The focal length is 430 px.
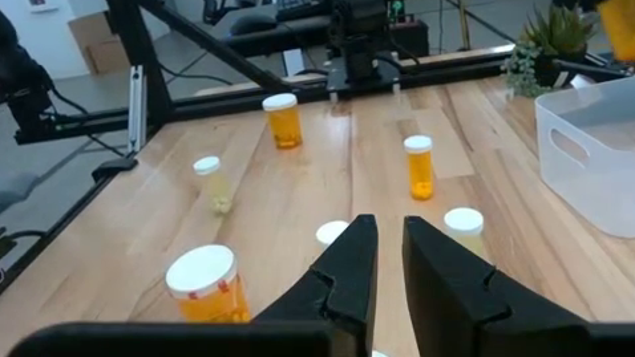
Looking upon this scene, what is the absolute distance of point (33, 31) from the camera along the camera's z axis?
406.1 cm

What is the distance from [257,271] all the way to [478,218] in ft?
0.64

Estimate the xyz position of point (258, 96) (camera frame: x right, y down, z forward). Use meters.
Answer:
(-0.102, -0.145, 0.763)

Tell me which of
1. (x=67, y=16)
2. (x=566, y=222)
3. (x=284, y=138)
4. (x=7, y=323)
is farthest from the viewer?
(x=67, y=16)

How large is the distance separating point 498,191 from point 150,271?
338 millimetres

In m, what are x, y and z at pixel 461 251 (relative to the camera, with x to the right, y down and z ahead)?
(0.028, 0.014, 0.082)

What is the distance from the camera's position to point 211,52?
0.74 meters

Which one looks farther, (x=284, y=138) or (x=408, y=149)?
(x=284, y=138)

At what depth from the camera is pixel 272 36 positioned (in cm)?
84.9

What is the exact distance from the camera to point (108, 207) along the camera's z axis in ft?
1.77

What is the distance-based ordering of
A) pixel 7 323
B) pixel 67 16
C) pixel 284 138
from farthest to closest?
pixel 67 16, pixel 284 138, pixel 7 323

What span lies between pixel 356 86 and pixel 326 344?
2.277ft

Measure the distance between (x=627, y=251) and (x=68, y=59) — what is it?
4.78 meters

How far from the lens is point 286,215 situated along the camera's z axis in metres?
0.45

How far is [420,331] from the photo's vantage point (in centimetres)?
9.0

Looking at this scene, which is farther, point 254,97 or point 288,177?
point 254,97

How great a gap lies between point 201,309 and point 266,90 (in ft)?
1.81

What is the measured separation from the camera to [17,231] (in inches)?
20.54

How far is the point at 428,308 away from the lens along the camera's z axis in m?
0.08

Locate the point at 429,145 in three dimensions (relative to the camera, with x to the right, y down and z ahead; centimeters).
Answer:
(10.6, -3.1, 39.9)

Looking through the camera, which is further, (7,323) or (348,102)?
(348,102)

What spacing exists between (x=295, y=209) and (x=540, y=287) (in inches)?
9.67

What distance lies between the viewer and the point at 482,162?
0.47 meters
